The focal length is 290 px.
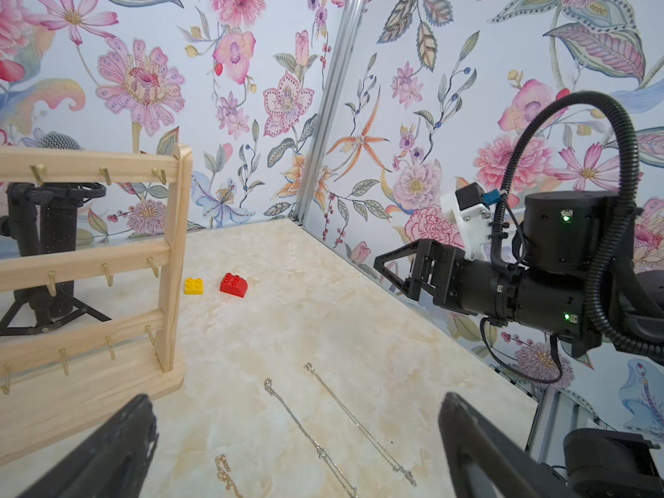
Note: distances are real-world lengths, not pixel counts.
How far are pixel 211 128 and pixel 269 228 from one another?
0.29m

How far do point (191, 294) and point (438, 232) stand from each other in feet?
1.84

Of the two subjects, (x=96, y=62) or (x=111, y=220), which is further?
(x=111, y=220)

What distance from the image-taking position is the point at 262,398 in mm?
396

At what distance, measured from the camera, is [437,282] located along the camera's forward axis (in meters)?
0.34

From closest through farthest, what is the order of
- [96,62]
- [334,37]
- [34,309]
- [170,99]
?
[34,309], [96,62], [170,99], [334,37]

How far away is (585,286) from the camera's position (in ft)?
0.89

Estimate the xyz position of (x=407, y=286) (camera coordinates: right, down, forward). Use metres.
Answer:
(0.083, 0.039, 0.345)

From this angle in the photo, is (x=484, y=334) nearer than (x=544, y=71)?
No

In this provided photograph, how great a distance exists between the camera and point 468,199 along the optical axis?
1.225ft

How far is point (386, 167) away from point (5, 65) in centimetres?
73.8

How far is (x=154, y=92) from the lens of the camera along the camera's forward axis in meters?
0.52

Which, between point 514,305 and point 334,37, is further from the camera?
point 334,37

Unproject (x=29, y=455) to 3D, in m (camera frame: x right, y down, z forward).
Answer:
(-0.297, 0.191, 0.256)

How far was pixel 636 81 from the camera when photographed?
0.51m

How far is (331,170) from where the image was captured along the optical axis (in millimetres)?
898

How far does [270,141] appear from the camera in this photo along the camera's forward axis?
2.538 feet

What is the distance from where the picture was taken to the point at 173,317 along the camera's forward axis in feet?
1.09

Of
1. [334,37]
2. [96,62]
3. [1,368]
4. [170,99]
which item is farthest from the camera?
[334,37]

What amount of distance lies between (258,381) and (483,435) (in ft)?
1.27

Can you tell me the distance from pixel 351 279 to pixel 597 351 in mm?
463

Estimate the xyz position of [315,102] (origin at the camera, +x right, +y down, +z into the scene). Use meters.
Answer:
(-0.051, -0.390, 0.829)

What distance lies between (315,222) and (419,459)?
685mm
